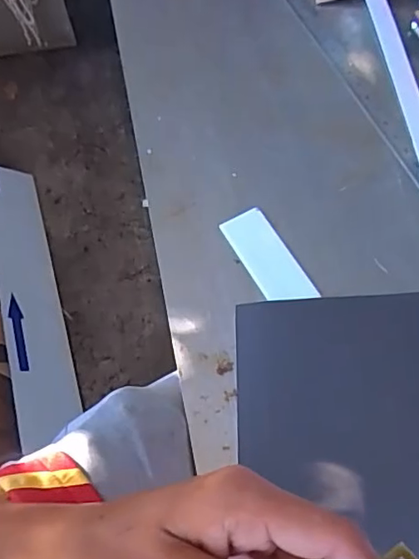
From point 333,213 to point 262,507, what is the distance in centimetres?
49.1

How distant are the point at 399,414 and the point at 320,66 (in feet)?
1.63

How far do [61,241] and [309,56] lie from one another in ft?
3.81

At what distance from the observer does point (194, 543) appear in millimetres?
188

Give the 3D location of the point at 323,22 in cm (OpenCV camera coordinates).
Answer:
(17.1, -36.8, 82.9)

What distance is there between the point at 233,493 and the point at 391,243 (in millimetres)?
468

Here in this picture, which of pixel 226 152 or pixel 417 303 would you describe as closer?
pixel 417 303

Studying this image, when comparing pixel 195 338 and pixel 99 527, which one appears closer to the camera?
pixel 99 527

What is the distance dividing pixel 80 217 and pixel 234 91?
3.539ft

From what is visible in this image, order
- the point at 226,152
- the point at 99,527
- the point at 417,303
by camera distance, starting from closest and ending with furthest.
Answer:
the point at 99,527 < the point at 417,303 < the point at 226,152

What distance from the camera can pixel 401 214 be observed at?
614mm

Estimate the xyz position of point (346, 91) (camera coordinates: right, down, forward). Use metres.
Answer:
(0.185, -0.246, 0.744)

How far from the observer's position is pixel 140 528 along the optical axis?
19.2cm

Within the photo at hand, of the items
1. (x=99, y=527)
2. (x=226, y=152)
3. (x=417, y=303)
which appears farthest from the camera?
(x=226, y=152)

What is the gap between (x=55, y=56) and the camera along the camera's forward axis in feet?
7.39

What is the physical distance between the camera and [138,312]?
1565mm

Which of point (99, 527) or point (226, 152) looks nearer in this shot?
point (99, 527)

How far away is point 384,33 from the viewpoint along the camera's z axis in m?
0.79

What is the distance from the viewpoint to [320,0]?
0.85m

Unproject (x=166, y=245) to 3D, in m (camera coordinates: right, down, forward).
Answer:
(-0.044, -0.035, 0.643)

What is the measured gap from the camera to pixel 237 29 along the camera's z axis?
2.948 ft

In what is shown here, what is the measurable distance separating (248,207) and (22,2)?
67.57 inches

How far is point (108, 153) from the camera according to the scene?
1.89 meters
